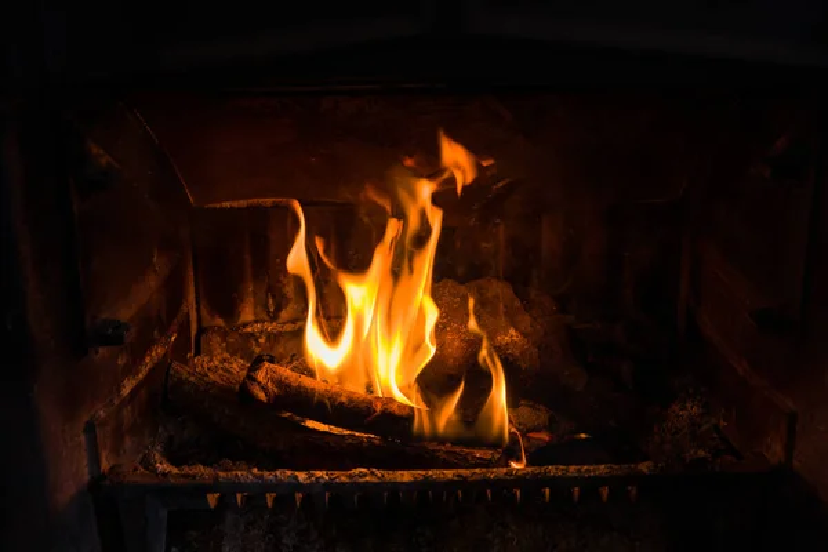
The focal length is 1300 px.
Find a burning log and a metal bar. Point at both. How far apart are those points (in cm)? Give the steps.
Burning log: pixel (296, 439), depth ≈ 92.0 cm
Metal bar: pixel (405, 476), depth ≈ 85.5 cm
Offset in the image plane ≈ 7.9 cm
Depth offset = 92.0 - 85.5 = 6.5 cm
Total distance = sqrt(offset in the image plane^2 + depth offset^2) = sqrt(7.9^2 + 6.5^2) = 10.2 cm
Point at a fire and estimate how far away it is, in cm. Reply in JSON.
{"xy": [398, 312], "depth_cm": 101.3}
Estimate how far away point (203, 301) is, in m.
1.042
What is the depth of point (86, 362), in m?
0.835
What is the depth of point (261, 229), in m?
1.025
